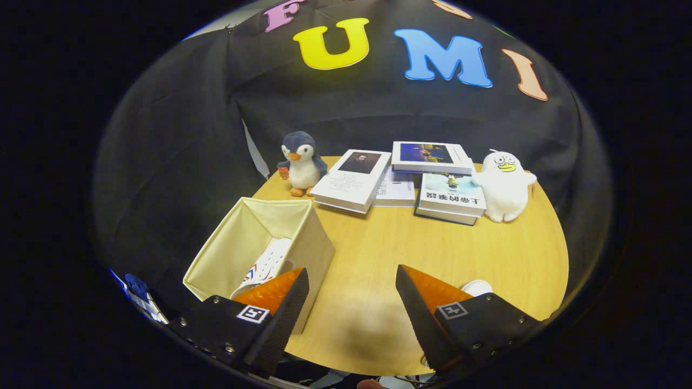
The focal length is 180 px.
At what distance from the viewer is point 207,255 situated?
0.775 ft

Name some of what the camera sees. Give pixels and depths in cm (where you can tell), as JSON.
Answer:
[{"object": "cream fabric storage box", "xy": [246, 237], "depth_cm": 34.5}, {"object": "white shoe", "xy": [267, 265]}, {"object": "penguin plush", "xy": [300, 162], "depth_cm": 50.3}, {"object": "white duck plush", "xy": [505, 186]}, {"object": "wooden table", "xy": [432, 254], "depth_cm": 34.5}]

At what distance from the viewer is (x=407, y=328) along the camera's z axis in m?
0.232

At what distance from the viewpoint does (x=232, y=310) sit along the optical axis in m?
0.059

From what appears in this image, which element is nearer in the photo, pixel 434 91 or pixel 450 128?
pixel 434 91

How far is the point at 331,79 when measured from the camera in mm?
568

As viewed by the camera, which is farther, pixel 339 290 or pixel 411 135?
pixel 411 135

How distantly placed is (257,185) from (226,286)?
3.055ft

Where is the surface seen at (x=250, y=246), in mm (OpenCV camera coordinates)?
(-237, 121, 354)

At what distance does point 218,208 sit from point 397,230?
95.9 centimetres

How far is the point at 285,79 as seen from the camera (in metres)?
0.590

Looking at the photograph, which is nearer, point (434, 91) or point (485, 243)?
point (485, 243)

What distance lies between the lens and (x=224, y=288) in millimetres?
255

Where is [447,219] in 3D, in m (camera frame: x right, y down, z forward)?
(0.243, 0.051, 0.401)

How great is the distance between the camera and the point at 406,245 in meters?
0.376

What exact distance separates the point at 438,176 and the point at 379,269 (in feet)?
1.020

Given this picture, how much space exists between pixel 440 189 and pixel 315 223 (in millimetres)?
307

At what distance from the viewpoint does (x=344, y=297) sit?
1.002 ft
